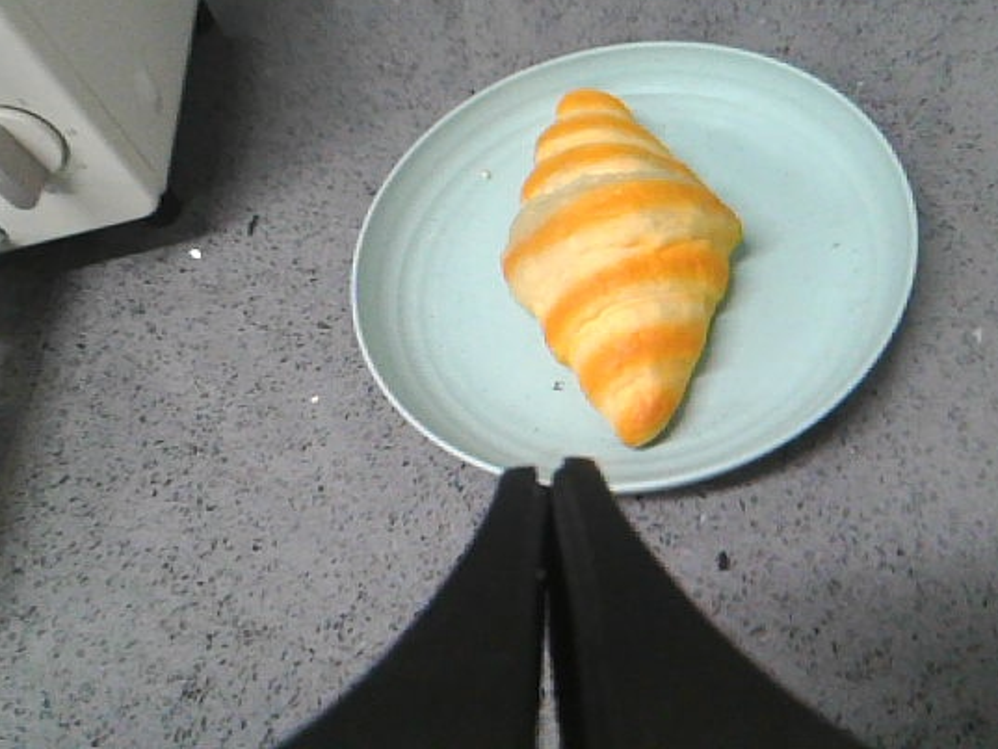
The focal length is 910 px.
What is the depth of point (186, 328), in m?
0.372
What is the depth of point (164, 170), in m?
0.380
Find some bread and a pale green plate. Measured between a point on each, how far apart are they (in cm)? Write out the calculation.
Bread: at (621, 242), depth ≈ 29.4 cm
Pale green plate: at (816, 186), depth ≈ 34.1 cm
Difference in the image plane ≈ 7.9 cm
Depth difference = 34.1 − 29.4 = 4.7 cm
Straight-line distance = √(difference in the image plane² + depth difference²) = √(7.9² + 4.7²) = 9.2 cm
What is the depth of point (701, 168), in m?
0.361
